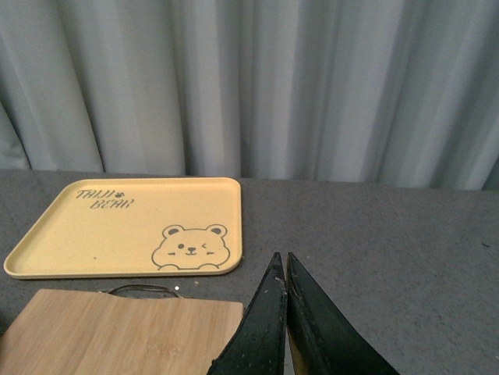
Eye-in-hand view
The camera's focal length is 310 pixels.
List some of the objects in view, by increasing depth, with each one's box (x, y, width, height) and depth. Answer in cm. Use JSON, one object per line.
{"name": "wooden cutting board", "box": [0, 289, 243, 86], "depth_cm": 31.6}
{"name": "yellow tray", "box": [4, 177, 238, 102], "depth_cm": 48.2}
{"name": "gray curtain", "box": [0, 0, 499, 189], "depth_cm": 53.5}

